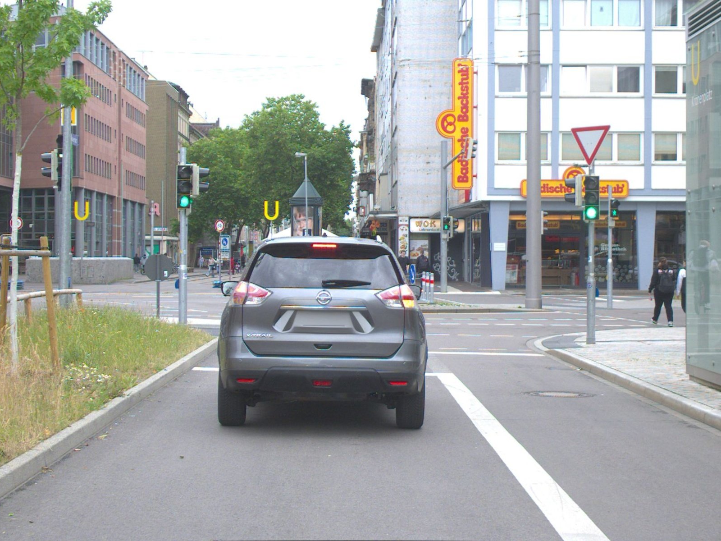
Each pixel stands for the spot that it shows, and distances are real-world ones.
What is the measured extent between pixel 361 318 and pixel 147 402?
3596 mm

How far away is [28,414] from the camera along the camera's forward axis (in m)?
11.8

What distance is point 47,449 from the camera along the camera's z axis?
11.1m

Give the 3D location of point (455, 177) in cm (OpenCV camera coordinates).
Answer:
(395, -385, 6427)

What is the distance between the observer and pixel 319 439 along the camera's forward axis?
13045mm

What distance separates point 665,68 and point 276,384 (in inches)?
2156

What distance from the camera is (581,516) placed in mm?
9378

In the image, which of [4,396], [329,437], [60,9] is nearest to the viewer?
[4,396]

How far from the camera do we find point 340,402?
12.7 meters

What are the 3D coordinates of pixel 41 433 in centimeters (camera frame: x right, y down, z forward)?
(-239, 122, 1155)

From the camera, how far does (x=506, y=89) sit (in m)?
64.8

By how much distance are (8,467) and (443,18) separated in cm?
7049

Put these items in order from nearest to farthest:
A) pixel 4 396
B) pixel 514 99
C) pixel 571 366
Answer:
pixel 4 396 < pixel 571 366 < pixel 514 99

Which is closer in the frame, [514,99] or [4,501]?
[4,501]

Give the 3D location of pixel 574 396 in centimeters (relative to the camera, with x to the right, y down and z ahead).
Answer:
(249, 146, 1801)

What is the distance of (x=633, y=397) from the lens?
59.0 feet

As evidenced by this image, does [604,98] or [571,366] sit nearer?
[571,366]

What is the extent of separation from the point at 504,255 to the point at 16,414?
5383 centimetres

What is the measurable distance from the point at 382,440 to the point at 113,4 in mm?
6513

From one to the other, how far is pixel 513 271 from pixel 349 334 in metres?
53.1

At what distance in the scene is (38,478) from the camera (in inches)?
400

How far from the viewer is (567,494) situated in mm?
10163

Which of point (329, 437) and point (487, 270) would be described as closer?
point (329, 437)
